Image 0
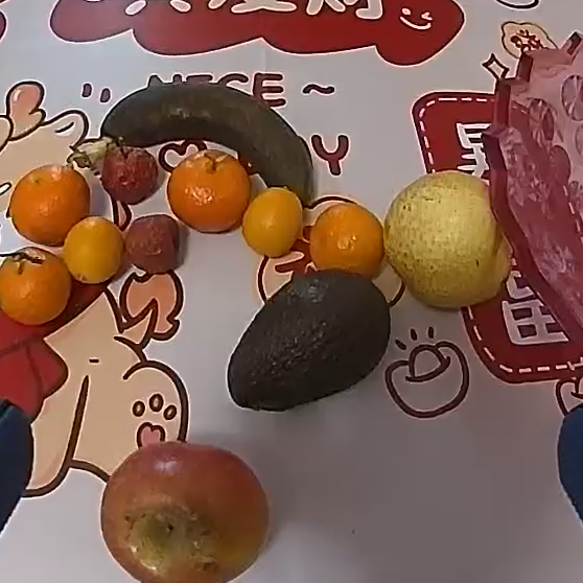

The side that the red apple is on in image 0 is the left.
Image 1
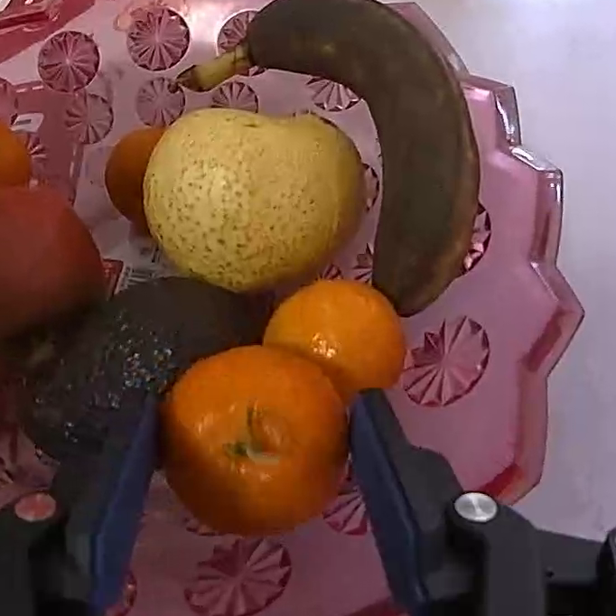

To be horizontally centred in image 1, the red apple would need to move right.
